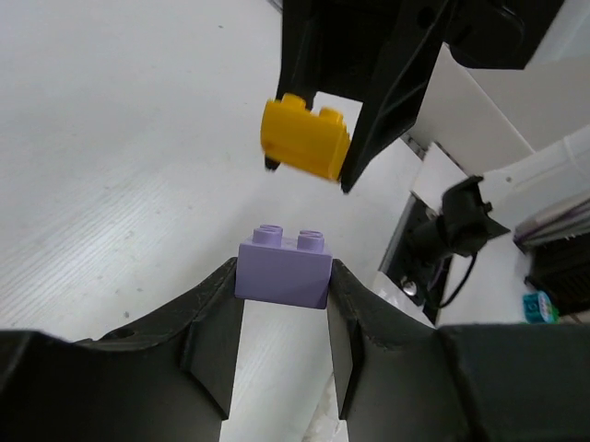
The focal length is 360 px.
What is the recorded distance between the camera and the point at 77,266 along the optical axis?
0.307 meters

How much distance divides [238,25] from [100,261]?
445 millimetres

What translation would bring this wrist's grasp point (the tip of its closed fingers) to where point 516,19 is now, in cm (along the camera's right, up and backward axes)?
(14.7, 14.9, -8.0)

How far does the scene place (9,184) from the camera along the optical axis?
0.305m

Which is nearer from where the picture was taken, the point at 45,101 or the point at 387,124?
the point at 387,124

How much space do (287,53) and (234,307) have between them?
11.8 cm

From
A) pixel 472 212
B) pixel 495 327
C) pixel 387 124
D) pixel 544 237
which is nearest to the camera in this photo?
pixel 495 327

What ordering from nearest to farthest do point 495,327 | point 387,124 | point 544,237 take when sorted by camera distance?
point 495,327 < point 387,124 < point 544,237

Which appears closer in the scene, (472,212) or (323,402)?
(323,402)

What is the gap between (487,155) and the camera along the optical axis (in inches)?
29.07

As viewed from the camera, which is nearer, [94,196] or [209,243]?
[94,196]

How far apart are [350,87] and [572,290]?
0.734 meters

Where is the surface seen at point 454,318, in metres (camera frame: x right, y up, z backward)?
(0.242, -0.142, -0.555)

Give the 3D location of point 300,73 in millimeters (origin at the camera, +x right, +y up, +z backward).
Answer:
(1, 75, -176)

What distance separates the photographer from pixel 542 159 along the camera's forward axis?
40.8 centimetres

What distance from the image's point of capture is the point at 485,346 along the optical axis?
0.033 meters

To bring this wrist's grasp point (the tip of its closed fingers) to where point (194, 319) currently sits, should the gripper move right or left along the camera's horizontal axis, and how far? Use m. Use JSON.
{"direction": "left", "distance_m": 0.018}

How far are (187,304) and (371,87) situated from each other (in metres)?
0.122

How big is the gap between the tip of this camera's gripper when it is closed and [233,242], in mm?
261

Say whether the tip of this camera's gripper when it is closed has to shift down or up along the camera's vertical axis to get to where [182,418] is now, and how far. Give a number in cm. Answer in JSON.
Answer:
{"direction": "down", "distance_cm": 2.3}

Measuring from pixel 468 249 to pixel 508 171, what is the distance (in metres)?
0.111

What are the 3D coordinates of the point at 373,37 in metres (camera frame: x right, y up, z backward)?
(0.041, 0.101, -0.191)

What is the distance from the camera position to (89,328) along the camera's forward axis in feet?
0.961

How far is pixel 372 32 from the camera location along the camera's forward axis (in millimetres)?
190

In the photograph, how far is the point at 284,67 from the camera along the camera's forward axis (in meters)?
0.169

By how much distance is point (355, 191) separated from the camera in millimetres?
558

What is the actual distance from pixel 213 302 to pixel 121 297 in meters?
0.260
